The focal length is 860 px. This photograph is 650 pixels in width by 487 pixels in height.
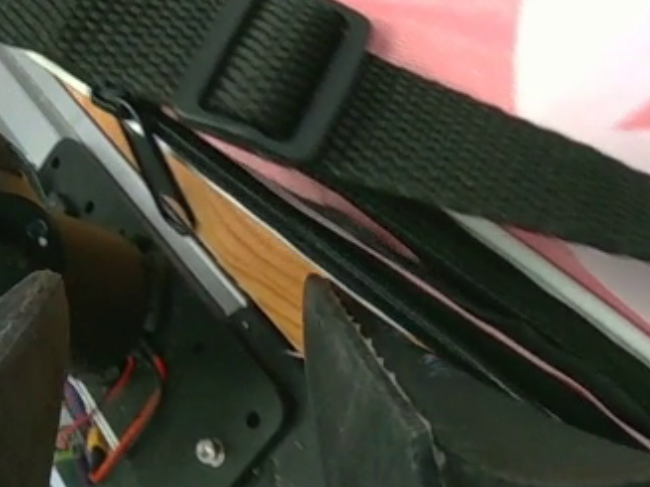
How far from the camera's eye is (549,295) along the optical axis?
0.117 m

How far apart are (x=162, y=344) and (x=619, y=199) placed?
0.276 m

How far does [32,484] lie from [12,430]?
1.5 centimetres

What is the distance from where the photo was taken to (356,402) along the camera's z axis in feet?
0.382

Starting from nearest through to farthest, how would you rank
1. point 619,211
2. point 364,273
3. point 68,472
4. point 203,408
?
1. point 619,211
2. point 364,273
3. point 203,408
4. point 68,472

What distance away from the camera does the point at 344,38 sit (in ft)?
0.361

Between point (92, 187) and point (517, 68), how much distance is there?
32.4cm

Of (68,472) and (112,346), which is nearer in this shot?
(112,346)

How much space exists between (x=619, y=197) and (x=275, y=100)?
42 mm

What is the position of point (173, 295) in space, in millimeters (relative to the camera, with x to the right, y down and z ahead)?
(-65, 22, 359)

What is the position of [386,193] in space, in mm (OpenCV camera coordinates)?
(8, -7, 115)

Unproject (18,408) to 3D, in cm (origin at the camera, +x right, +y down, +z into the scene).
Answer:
(-4.0, 2.2, 10.8)

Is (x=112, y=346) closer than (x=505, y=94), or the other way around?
(x=505, y=94)

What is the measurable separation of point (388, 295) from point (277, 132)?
0.032 m

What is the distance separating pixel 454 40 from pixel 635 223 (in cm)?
3.2

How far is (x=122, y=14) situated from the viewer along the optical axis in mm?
114

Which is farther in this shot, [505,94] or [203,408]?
[203,408]

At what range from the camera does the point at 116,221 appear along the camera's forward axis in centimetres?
38.9

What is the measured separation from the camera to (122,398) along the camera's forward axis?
360 mm

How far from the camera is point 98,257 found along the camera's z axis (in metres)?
0.330

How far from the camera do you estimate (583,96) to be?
0.112 metres

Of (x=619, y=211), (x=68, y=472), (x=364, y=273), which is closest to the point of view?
(x=619, y=211)

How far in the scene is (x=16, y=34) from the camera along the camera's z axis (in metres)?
0.118
